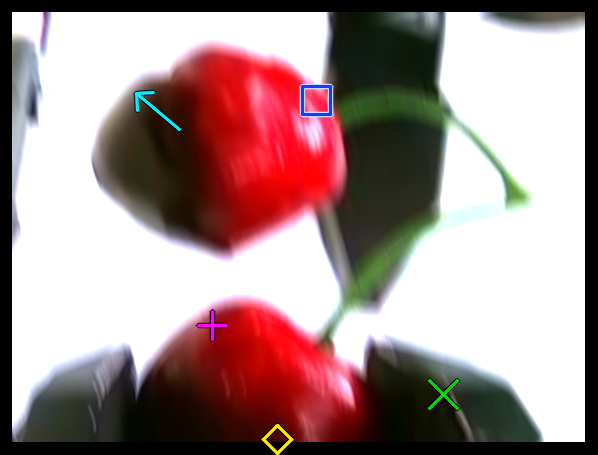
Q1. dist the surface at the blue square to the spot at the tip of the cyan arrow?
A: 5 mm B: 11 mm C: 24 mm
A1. C

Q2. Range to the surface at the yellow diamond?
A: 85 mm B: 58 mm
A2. A

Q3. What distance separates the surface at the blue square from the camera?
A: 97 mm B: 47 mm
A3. A

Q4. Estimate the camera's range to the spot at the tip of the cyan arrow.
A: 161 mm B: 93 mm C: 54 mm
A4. B

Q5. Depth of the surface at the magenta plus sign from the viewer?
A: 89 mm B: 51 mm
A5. A

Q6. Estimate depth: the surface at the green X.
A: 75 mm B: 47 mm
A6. A

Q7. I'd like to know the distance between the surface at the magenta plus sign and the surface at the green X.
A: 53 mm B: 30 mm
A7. B

